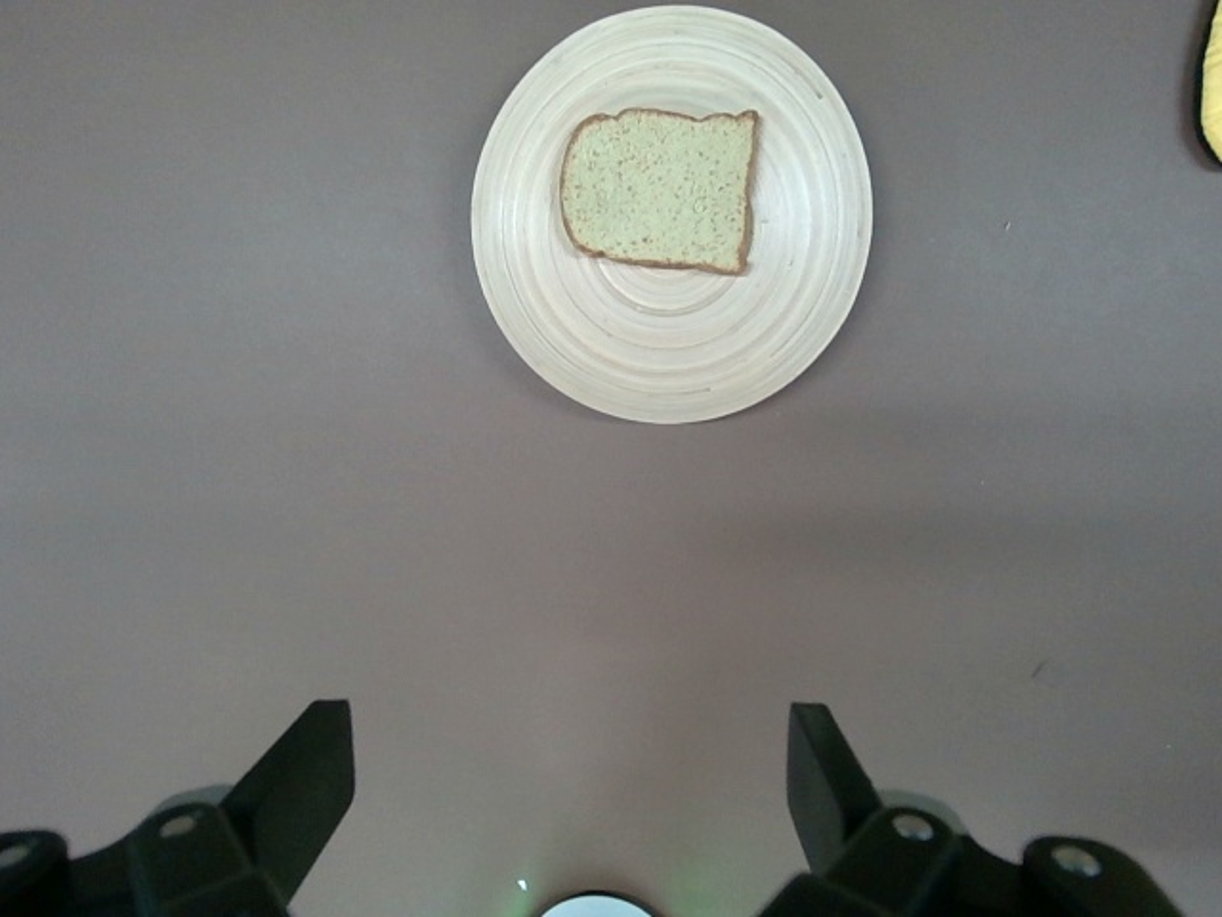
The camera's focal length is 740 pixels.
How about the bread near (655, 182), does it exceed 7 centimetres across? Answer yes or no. Yes
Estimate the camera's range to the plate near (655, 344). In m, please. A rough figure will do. 0.60 metres from the camera.
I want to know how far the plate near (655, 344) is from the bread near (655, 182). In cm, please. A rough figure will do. It's about 12 centimetres.
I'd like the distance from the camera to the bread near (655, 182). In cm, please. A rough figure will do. About 56 centimetres from the camera.
